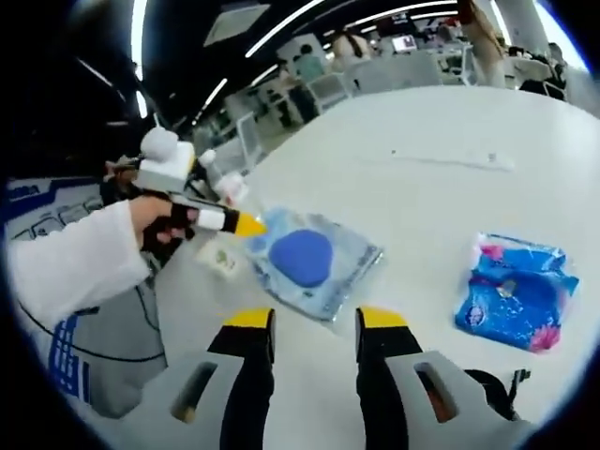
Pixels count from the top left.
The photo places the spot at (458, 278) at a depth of 15 centimeters.
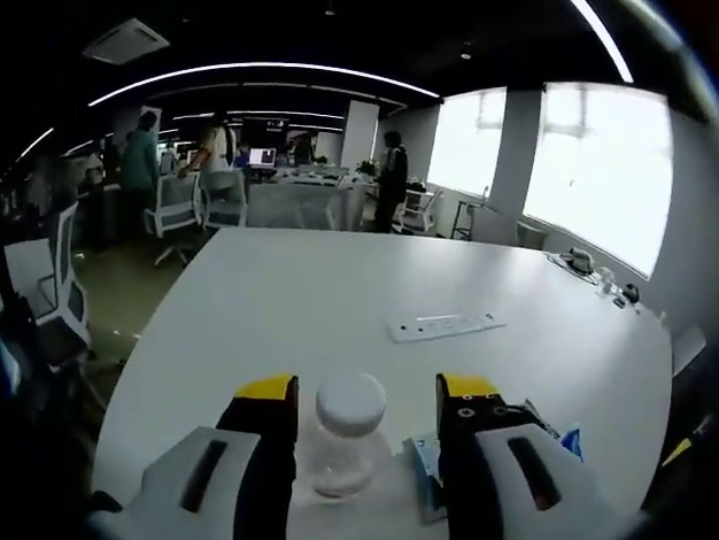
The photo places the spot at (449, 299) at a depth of 55 centimeters.
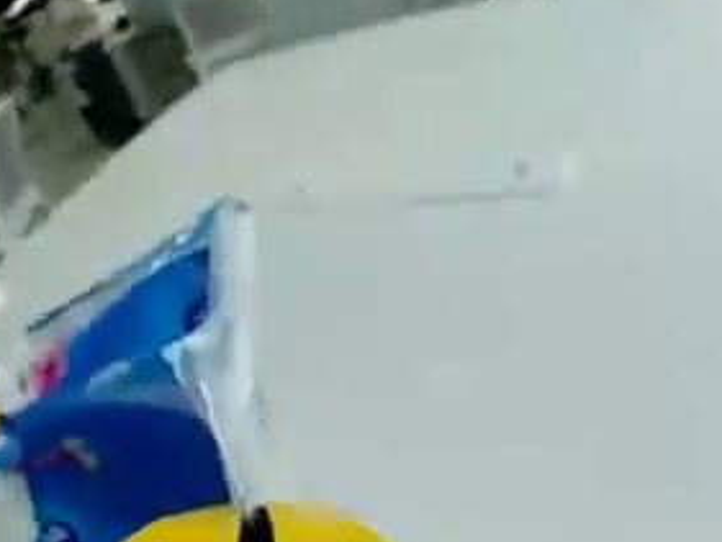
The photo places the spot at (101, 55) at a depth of 347 centimeters.
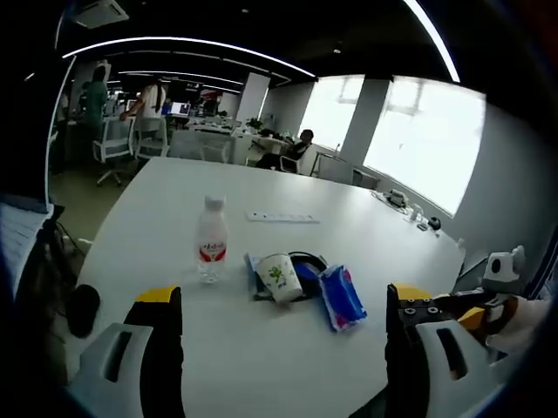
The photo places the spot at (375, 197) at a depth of 149 centimeters.
